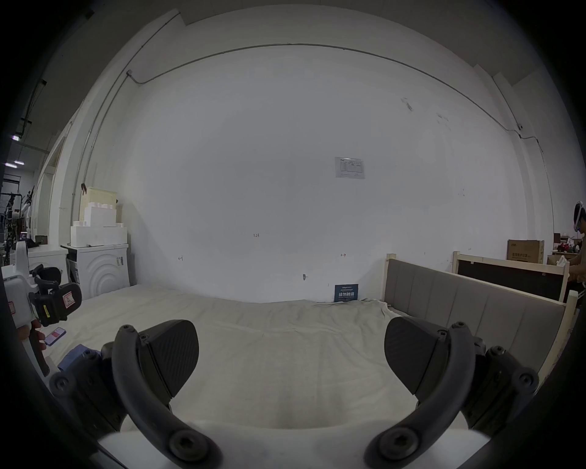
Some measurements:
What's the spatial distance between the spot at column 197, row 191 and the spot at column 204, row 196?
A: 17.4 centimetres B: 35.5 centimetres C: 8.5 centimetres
C: 8.5 centimetres
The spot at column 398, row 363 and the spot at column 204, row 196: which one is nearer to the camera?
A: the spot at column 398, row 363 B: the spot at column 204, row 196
A: the spot at column 398, row 363
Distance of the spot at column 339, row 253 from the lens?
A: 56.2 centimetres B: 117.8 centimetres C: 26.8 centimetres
B: 117.8 centimetres
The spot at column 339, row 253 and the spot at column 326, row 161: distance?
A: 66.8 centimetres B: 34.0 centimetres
A: 66.8 centimetres
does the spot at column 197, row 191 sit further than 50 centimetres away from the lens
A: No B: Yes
B: Yes
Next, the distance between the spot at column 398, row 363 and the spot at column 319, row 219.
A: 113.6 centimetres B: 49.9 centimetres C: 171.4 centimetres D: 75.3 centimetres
A: 113.6 centimetres
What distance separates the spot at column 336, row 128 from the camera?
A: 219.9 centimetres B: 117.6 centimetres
B: 117.6 centimetres
